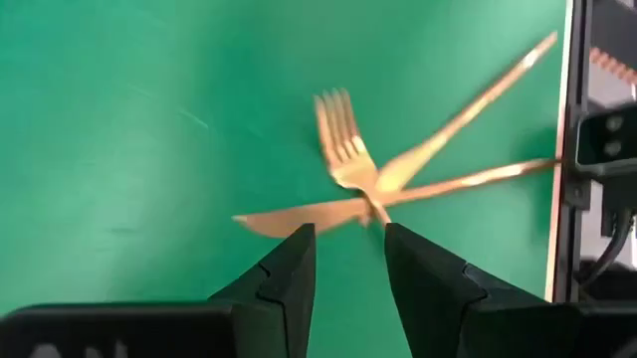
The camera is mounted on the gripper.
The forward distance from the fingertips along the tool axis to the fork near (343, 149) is 0.08 m.
